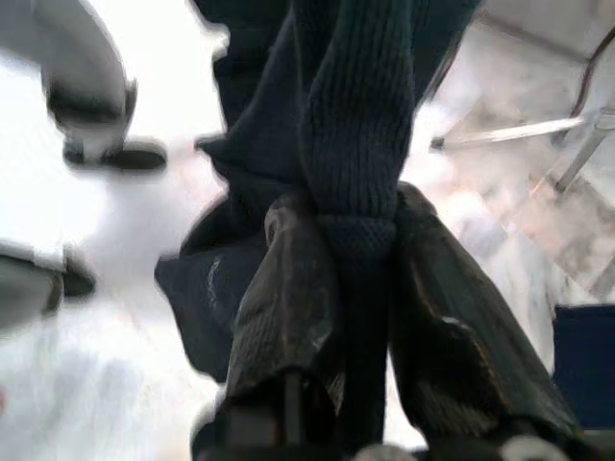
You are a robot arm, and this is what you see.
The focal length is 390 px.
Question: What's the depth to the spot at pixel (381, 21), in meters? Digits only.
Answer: 0.060

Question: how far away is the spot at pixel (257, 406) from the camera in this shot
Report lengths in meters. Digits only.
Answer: 0.066

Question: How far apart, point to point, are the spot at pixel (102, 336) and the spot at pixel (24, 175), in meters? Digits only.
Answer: 0.357

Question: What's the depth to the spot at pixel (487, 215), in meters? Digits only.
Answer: 1.065

